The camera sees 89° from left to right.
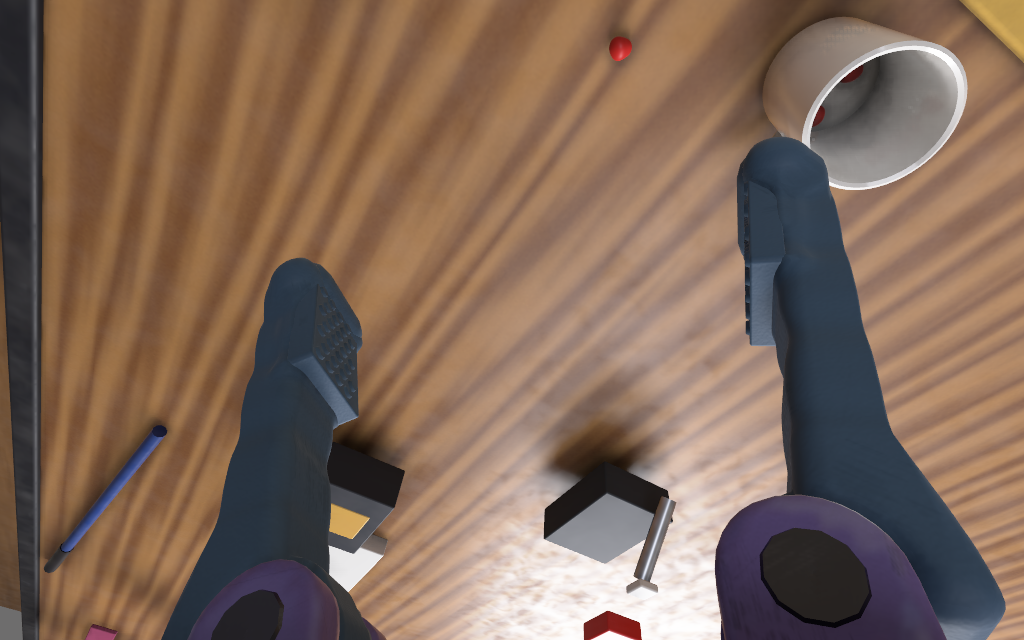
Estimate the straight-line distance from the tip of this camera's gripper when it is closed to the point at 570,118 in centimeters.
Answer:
26.7

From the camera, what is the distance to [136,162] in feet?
1.369

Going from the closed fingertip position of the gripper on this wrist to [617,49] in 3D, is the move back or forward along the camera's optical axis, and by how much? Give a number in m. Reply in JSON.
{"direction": "forward", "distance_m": 0.193}

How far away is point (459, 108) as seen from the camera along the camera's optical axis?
0.370m

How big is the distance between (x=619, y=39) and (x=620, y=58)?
1.1 centimetres

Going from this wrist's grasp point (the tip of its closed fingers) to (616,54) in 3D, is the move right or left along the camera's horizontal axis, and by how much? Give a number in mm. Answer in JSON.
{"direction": "right", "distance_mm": 62}

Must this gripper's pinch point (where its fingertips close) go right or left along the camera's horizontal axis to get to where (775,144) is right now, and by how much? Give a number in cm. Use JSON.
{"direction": "right", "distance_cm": 5.0}

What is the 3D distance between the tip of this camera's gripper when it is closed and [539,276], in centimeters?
31.9

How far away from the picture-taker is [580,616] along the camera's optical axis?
860 millimetres

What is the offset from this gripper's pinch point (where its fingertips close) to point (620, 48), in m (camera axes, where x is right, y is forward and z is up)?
(0.064, 0.192, 0.151)

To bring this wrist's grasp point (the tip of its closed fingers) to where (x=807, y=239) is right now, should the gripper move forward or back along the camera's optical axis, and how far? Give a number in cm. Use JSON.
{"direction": "back", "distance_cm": 4.1}

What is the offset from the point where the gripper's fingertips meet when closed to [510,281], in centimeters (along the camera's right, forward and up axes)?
(-0.5, 32.4, 1.6)

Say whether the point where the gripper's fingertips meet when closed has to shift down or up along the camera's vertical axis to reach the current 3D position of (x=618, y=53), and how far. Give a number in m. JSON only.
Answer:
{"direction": "up", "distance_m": 0.149}

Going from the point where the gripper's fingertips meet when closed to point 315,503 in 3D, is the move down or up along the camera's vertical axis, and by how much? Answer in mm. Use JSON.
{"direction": "down", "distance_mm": 51}

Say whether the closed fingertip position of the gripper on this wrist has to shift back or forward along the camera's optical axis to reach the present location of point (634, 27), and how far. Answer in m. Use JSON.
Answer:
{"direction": "forward", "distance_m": 0.195}

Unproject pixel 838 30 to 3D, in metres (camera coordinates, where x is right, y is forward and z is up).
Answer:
(0.182, 0.292, 0.161)

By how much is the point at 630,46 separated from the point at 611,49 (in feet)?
0.039

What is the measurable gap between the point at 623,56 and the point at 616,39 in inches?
0.43

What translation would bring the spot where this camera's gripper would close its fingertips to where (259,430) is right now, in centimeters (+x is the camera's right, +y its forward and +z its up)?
(-5.0, -3.8, -3.8)

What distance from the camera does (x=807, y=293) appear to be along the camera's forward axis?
3.25 inches
